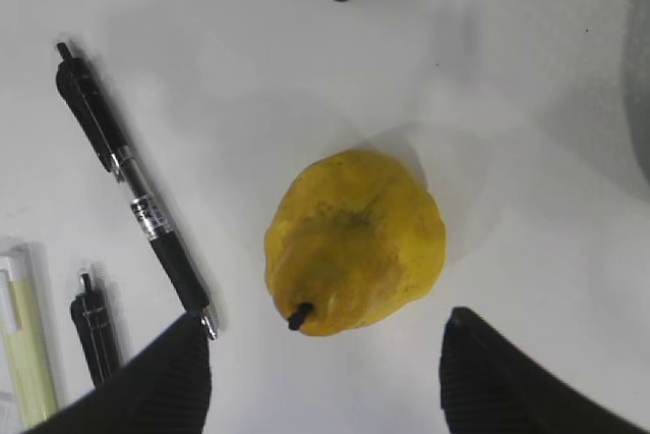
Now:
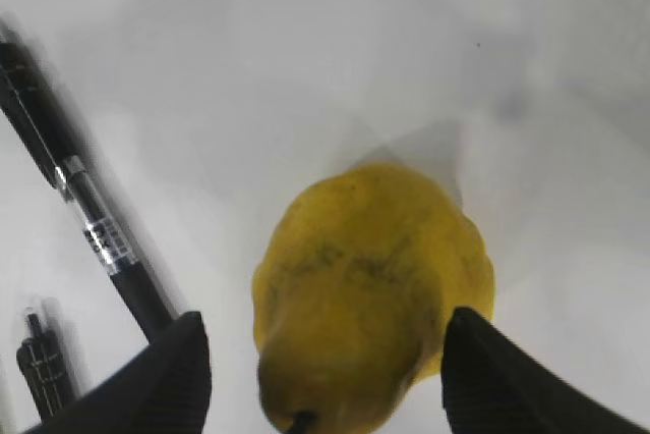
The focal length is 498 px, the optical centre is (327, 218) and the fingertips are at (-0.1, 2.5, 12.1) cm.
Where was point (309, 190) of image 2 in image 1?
[307, 168]
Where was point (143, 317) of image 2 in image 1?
[176, 276]
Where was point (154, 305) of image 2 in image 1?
[183, 267]
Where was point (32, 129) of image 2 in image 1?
[94, 125]
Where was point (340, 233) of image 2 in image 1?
[330, 194]
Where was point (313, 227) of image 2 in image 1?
[311, 191]
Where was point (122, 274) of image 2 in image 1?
[159, 240]
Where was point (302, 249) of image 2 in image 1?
[303, 206]
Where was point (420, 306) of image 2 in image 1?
[387, 241]
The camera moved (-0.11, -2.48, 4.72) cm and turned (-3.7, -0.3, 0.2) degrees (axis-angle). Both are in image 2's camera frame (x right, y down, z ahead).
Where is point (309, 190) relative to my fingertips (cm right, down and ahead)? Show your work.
Same point in image 1: (307, 168)
Lens distortion: small
With the camera's turn undone = (307, 168) rotated by (3.7, 0.3, -0.2) degrees = (309, 135)
Parallax in y = 135 - 190 = -55 px
Pixels from centre = 135 - 218 = -83 px
Depth = (focal length · move down - pixels from centre · move ahead) / parallax = (498 · (-2.48) - (-83) · 4.72) / (-55) = (-1235.04 - (-391.76)) / (-55) = -843.28 / (-55) = 15.3 cm
Right of the camera = (x - centre x) · depth / focal length = (309 - 327) · 15.3 / 498 = -0.6 cm
Down from the camera = (y - centre y) · depth / focal length = (190 - 218) · 15.3 / 498 = -0.9 cm
From the fingertips = (right, down, depth) - fingertips = (-0.6, -0.9, 15.3) - (-0.1, 2.5, 12.1) = (-0.5, -3.4, 3.2) cm
Would closing now pinch that exact spot? no
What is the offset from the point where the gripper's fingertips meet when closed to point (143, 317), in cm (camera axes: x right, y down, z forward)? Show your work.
Same point in image 1: (176, 276)
Lens distortion: small
With the camera's turn undone = (176, 276) rotated by (3.7, 0.3, -0.2) degrees = (180, 244)
Parallax in y = 244 - 317 = -73 px
Pixels from centre = 244 - 218 = 26 px
Depth = (focal length · move down - pixels from centre · move ahead) / parallax = (498 · (-2.48) - 26 · 4.72) / (-73) = (-1235.04 - 122.72) / (-73) = -1357.76 / (-73) = 18.6 cm
Right of the camera = (x - centre x) · depth / focal length = (143 - 327) · 18.6 / 498 = -6.9 cm
Down from the camera = (y - centre y) · depth / focal length = (317 - 218) · 18.6 / 498 = 3.7 cm
From the fingertips = (right, down, depth) - fingertips = (-6.9, 3.7, 18.6) - (-0.1, 2.5, 12.1) = (-6.8, 1.2, 6.5) cm
Would closing now pinch that exact spot? no
